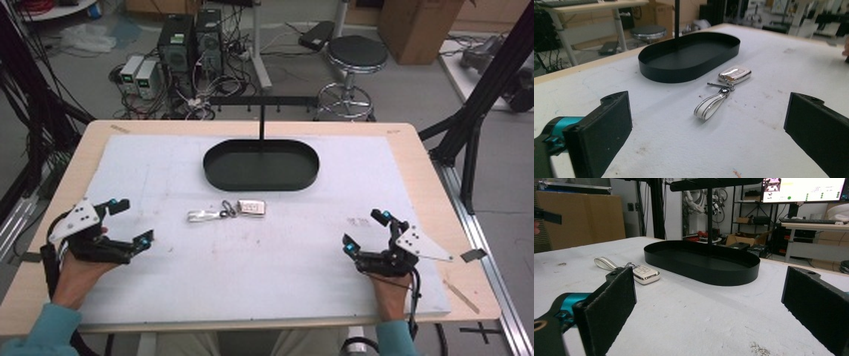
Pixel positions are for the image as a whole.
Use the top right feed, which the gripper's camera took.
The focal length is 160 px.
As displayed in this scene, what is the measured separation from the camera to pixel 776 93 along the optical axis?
0.949 ft

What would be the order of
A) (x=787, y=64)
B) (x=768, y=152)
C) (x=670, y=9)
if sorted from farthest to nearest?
(x=670, y=9)
(x=787, y=64)
(x=768, y=152)

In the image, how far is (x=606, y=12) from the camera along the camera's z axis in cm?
195.6

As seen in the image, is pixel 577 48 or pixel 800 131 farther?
pixel 577 48

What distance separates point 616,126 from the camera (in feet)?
0.236

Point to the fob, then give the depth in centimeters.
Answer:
(734,74), 31.3 centimeters

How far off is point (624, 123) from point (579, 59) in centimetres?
228.8

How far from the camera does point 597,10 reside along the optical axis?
1.226 meters

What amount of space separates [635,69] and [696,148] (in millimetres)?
240

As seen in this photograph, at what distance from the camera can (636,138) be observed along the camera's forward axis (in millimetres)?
203

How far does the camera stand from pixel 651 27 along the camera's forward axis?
1424 mm

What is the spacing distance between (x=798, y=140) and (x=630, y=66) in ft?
1.175

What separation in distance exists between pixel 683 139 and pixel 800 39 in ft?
1.937

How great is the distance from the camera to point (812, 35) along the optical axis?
2.453 metres

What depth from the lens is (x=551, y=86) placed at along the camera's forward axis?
297 mm

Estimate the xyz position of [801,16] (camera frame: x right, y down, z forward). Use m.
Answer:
(1.250, -0.831, 1.813)

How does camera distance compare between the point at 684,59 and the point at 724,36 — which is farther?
the point at 724,36

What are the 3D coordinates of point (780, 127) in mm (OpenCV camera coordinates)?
(122, 54, 220)
